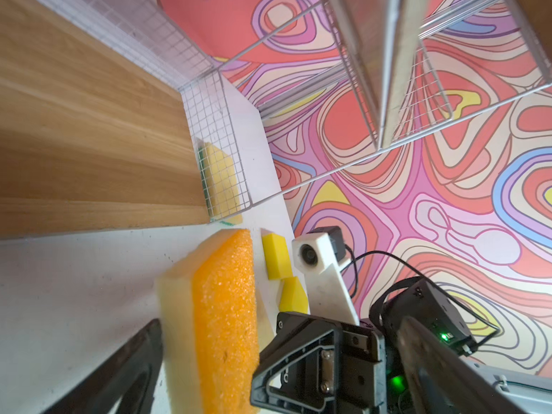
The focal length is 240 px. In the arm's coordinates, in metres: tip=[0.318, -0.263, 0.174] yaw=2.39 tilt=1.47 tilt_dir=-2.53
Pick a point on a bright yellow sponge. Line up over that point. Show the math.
Bright yellow sponge: pixel (294, 299)
Where the gripper would land: (219, 348)
Gap right in the image ≈ 0.337 m
Gap up in the image ≈ 0.207 m
Image right, in the arm's axes = (cos(yaw), sin(yaw)) = (cos(2.39), sin(2.39)) = (-0.731, 0.683)
Image up, in the arm's axes = (-sin(yaw), cos(yaw)) = (-0.683, -0.731)
Move = gap right × image right + gap up × image up = 0.337 × (-0.731, 0.683) + 0.207 × (-0.683, -0.731) = (-0.388, 0.079) m
Target = tip + move = (0.318, -0.263) + (-0.388, 0.079) = (-0.070, -0.184) m
Distance to move = √((-0.388)² + 0.079²) = 0.396 m
Lined up to begin with (within 0.02 m)? 0.396 ≥ 0.02, so no
